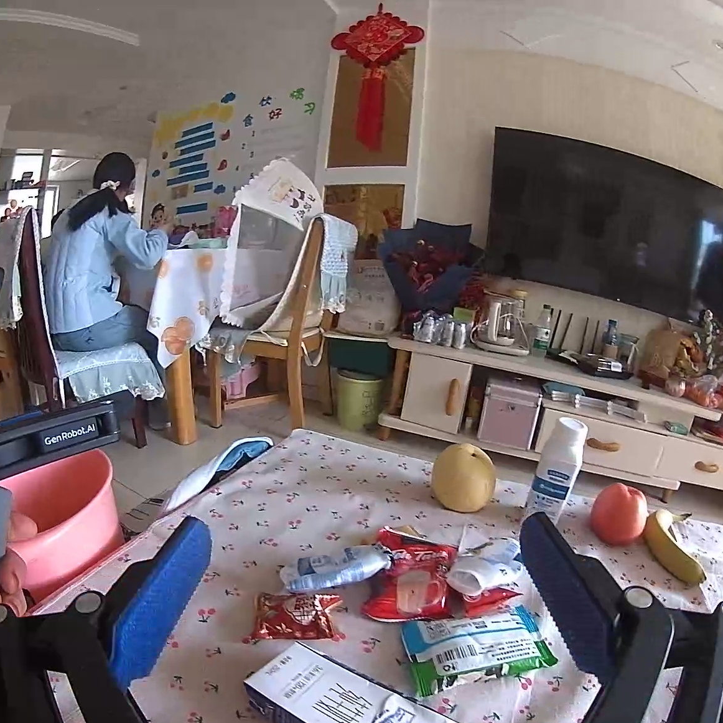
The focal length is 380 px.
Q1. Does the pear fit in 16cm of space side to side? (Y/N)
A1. Y.

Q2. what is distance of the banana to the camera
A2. 32.6cm.

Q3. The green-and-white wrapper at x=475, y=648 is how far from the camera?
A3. 24.2cm.

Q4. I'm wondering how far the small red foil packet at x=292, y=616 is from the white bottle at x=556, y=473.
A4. 31.0cm.

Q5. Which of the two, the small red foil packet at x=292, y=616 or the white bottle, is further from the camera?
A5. The white bottle.

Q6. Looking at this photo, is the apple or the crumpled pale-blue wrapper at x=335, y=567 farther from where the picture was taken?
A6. The apple.

